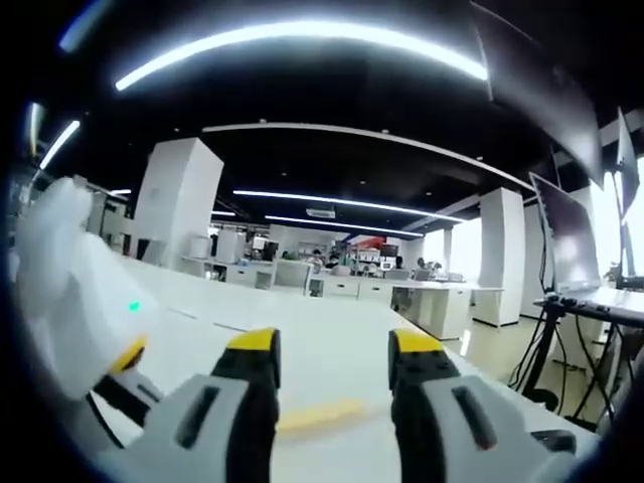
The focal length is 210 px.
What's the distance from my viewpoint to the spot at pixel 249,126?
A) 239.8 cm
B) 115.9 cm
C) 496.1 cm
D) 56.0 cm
A
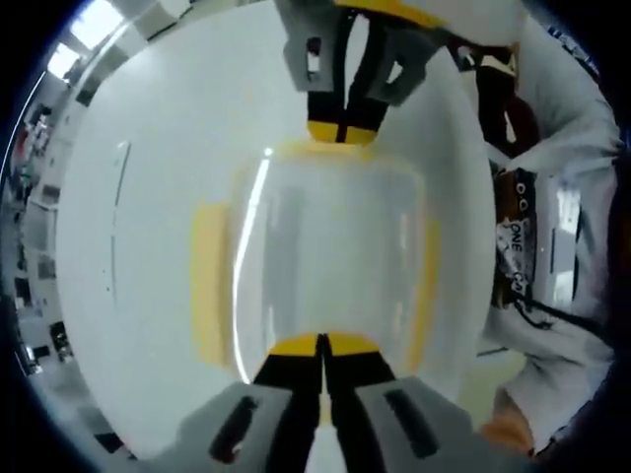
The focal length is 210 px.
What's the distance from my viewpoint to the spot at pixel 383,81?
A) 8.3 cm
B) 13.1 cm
A
